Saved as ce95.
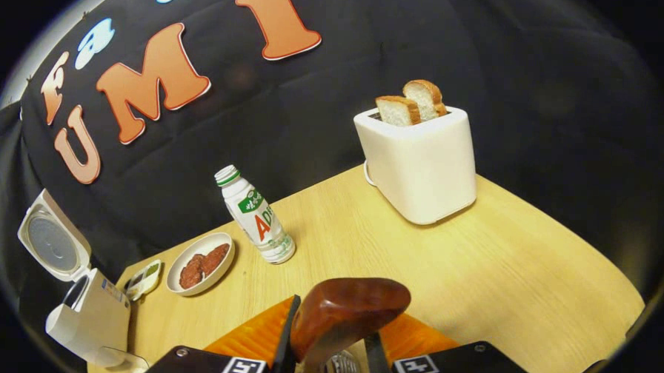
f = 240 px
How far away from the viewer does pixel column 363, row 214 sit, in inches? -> around 16.7 inches
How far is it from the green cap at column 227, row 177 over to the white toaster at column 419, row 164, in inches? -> around 10.3 inches
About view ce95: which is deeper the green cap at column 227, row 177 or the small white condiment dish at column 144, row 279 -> the small white condiment dish
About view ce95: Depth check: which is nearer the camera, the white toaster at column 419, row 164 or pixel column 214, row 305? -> the white toaster at column 419, row 164
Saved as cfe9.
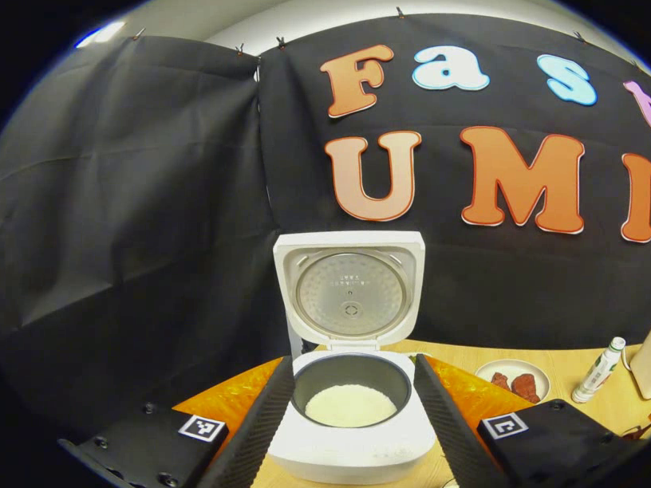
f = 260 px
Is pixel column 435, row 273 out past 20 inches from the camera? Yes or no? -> yes
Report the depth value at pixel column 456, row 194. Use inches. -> around 23.1 inches
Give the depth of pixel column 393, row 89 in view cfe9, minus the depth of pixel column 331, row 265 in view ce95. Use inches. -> 11.2 inches
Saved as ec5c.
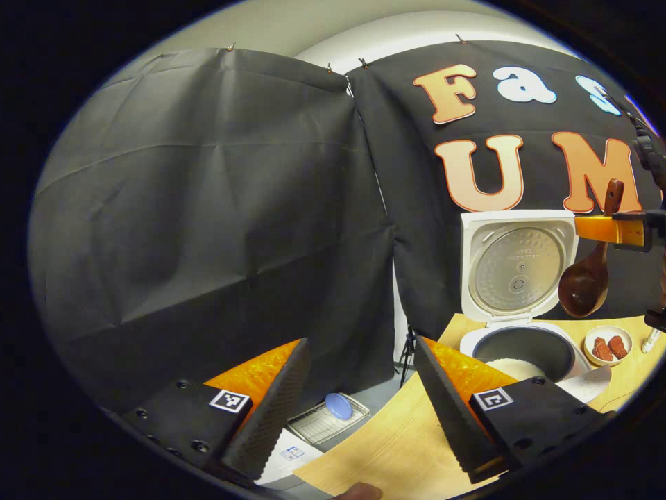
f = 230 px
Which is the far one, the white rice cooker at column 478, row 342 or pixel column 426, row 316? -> pixel column 426, row 316
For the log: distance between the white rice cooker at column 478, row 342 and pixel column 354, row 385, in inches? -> around 37.8 inches
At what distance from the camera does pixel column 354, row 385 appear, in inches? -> around 39.4 inches
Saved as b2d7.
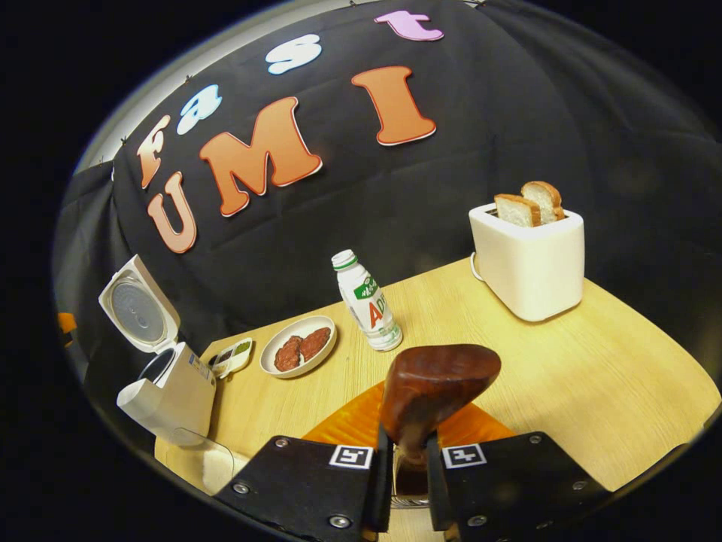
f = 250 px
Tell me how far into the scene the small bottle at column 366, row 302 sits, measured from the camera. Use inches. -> around 14.0 inches
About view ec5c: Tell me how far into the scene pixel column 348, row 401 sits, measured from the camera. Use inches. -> around 35.4 inches
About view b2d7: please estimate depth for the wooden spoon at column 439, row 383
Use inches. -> around 2.4 inches
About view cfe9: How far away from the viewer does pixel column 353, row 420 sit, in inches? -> around 14.0 inches
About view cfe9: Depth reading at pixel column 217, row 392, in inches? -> around 3.7 inches
